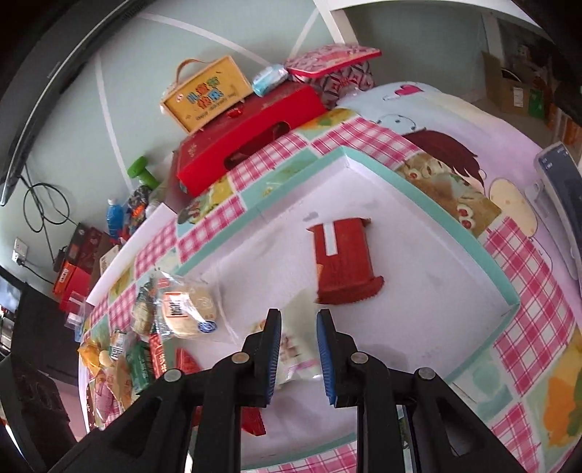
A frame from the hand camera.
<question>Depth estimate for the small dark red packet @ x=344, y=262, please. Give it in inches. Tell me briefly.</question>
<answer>The distance between the lens and the small dark red packet @ x=344, y=262 is 6.4 inches.</answer>
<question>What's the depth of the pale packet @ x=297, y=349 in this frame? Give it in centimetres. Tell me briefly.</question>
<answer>Looking through the camera, the pale packet @ x=297, y=349 is about 14.9 centimetres away.</answer>
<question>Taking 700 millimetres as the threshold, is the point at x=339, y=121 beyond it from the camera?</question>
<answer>No.</answer>
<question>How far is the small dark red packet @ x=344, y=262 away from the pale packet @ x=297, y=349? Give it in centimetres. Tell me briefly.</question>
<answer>From the small dark red packet @ x=344, y=262 to the pale packet @ x=297, y=349 it is 7.2 centimetres.</answer>
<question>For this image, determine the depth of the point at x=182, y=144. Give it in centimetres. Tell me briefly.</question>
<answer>Relative to the camera, the point at x=182, y=144 sits at a depth of 50.5 centimetres.</answer>
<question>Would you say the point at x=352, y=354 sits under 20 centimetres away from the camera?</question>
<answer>Yes.</answer>
